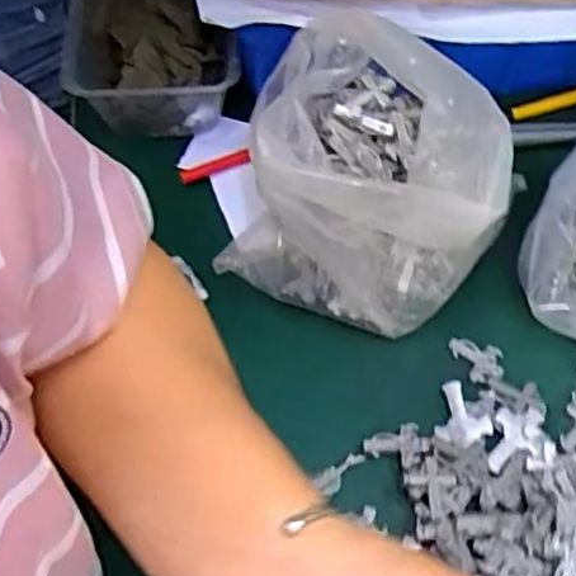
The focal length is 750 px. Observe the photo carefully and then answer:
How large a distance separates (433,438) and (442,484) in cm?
2.9

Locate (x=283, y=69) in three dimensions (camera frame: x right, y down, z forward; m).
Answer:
(-0.002, -0.135, 0.461)

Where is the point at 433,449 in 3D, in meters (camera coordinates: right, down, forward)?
(0.079, 0.087, 0.405)

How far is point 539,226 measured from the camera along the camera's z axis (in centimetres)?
43.8

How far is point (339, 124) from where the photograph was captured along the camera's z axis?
16.69 inches

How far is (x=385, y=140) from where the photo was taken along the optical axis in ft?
1.38

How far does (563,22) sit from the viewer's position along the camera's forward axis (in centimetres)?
47.8

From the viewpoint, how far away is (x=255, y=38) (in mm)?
474

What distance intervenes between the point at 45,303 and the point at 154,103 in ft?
0.92

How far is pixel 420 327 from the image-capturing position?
0.45 m

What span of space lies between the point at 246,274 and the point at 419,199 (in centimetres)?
13.6

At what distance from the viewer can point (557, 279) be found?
0.41 metres

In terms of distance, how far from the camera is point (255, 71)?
505 mm

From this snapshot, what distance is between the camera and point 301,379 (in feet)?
1.44

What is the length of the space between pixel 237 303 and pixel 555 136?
26.1cm

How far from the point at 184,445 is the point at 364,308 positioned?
174 mm

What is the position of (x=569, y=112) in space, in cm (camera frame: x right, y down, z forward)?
(21.1, -13.2, 53.8)
